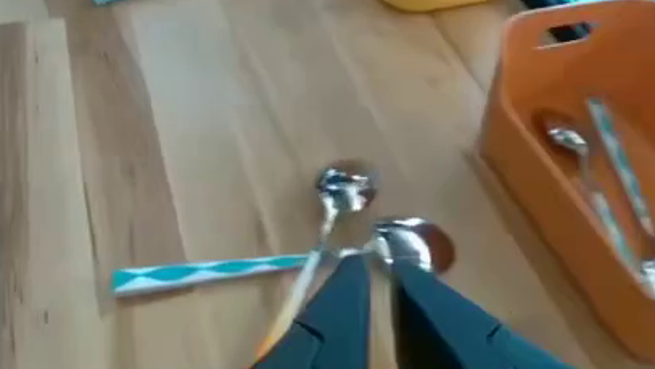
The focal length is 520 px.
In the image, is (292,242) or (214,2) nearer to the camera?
(292,242)

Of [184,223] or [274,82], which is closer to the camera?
[184,223]

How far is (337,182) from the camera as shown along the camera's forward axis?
12.00 inches

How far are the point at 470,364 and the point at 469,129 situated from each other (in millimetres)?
302

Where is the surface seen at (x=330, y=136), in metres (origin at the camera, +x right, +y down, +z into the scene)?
(0.002, -0.030, 0.330)

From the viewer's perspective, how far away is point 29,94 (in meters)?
0.32

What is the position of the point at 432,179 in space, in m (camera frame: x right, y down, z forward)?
(0.064, -0.003, 0.317)

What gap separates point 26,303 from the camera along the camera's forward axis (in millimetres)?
244

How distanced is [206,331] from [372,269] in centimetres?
8.9

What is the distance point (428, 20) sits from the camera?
1.370 feet

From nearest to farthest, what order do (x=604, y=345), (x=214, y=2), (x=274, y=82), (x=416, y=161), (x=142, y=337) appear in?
(x=142, y=337) < (x=604, y=345) < (x=416, y=161) < (x=274, y=82) < (x=214, y=2)

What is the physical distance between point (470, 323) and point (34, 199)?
0.27 meters

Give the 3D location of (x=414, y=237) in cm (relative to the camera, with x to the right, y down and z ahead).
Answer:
(4.8, 2.9, 28.7)

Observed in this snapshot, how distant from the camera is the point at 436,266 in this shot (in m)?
0.28

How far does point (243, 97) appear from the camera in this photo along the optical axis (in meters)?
0.34

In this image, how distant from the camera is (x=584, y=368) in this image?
0.26 metres

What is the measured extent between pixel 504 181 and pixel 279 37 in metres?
0.19

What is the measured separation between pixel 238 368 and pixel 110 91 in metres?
0.20

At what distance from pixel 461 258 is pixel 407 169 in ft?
0.21

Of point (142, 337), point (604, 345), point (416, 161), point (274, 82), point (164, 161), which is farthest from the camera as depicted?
point (274, 82)

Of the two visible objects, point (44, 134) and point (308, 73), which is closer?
point (44, 134)

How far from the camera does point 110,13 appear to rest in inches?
14.79

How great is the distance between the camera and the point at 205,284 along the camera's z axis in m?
0.26
